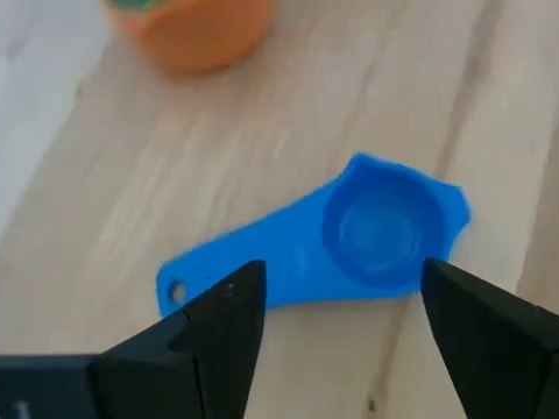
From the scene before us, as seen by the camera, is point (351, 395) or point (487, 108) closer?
point (351, 395)

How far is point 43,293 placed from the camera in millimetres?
187

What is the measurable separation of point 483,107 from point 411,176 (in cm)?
7.0

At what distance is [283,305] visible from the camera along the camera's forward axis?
17.2 centimetres

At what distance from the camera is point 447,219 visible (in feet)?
0.48

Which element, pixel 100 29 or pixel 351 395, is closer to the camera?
pixel 351 395

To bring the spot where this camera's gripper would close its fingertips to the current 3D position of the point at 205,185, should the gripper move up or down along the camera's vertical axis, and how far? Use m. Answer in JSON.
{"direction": "up", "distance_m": 0.032}

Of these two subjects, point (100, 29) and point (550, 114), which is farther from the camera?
point (100, 29)

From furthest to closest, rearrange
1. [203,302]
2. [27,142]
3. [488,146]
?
[27,142], [488,146], [203,302]

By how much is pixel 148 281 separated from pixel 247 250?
0.06 m

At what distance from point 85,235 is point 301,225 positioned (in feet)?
0.36

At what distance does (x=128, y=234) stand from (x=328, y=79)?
129 millimetres

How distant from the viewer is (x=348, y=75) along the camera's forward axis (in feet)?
0.65

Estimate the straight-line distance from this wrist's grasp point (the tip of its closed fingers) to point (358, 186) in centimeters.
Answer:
6.6

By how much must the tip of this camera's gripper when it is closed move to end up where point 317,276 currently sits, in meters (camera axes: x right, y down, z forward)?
(-0.003, 0.007, 0.045)

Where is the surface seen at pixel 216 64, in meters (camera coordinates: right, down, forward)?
(-0.032, -0.074, 0.194)

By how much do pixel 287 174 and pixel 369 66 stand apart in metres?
0.07

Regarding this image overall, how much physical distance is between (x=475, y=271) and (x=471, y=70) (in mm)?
106

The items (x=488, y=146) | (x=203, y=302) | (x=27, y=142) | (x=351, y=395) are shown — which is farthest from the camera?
(x=27, y=142)

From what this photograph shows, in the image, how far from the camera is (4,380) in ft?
0.12

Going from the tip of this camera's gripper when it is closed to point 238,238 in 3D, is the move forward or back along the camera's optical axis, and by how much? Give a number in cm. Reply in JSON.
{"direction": "forward", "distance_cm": 5.7}

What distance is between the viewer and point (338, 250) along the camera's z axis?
0.513 feet

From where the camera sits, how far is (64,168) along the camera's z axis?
8.03 inches

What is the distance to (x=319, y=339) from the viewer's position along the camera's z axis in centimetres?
16.5

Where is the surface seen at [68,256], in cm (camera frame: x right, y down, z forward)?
(-10.3, 2.3, 19.1)

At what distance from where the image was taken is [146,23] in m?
0.16

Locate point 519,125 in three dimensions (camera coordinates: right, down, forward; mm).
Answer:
(121, -42, 180)
